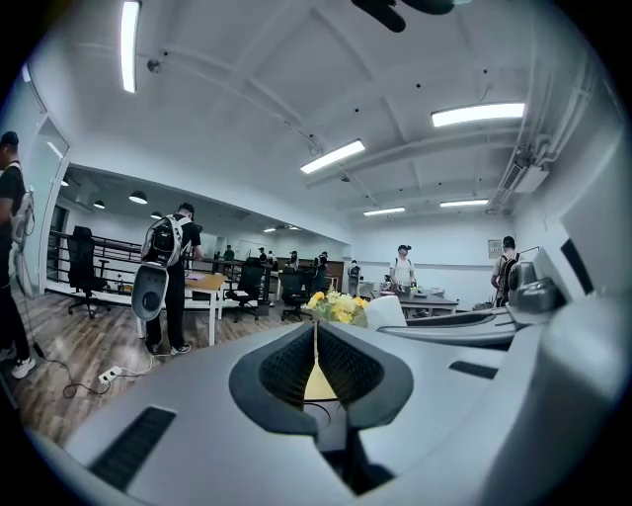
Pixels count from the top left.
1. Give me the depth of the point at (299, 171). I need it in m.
3.678 m
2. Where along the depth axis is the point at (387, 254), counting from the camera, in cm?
504.9 cm
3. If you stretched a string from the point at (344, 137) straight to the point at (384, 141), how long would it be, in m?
0.795 m
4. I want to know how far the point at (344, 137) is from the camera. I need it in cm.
250.1 cm
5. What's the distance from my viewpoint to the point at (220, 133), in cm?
233.5 cm
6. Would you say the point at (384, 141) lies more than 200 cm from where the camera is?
Yes
